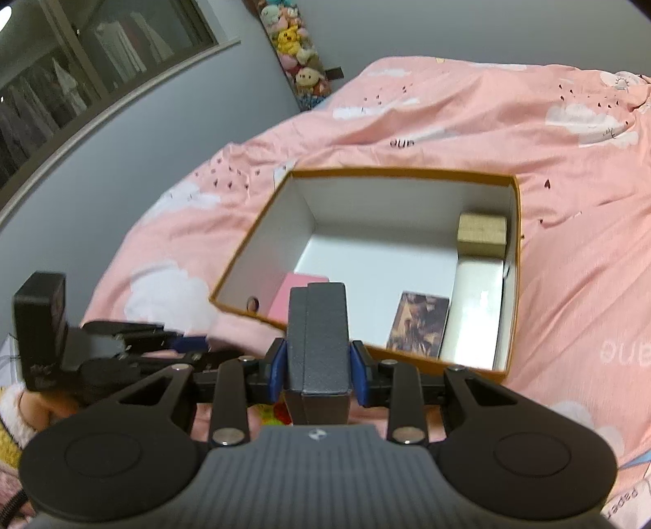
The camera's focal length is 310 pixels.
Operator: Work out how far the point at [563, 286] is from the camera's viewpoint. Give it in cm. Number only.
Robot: 24.3
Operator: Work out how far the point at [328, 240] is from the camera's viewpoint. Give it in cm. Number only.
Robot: 47.7
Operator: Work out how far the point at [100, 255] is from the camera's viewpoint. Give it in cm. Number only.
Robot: 116.4
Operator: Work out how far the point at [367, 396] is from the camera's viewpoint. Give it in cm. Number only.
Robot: 9.3
